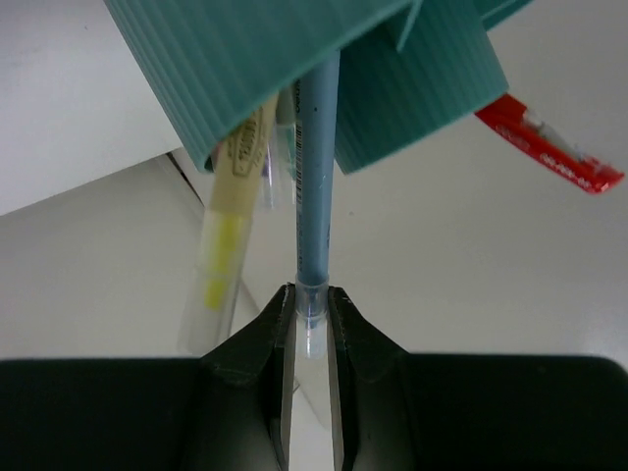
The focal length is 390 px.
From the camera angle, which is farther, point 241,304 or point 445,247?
point 241,304

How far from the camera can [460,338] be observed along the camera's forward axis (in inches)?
15.31

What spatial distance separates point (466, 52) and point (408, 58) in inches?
0.66

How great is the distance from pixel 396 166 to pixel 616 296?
0.19m

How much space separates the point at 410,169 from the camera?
344mm

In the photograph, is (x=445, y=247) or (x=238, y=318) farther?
(x=238, y=318)

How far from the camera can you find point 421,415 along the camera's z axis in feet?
0.10

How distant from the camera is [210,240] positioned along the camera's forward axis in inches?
3.81

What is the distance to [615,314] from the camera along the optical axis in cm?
28.2

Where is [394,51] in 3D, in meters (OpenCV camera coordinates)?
(0.023, -0.049, 0.104)

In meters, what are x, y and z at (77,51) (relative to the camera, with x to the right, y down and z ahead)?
(-0.122, -0.095, 0.199)

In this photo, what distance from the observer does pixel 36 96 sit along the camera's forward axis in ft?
0.72

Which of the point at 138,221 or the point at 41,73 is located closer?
the point at 41,73

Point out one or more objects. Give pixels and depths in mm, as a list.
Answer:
- blue pen (316, 177): 113 mm
- yellow pen (224, 246): 97 mm
- teal cup (256, 59): 74 mm
- red pen (549, 147): 116 mm

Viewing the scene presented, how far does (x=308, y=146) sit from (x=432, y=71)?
0.129ft

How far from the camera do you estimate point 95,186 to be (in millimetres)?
539

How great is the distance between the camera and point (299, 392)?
66.2 cm

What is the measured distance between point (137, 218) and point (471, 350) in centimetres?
47.2
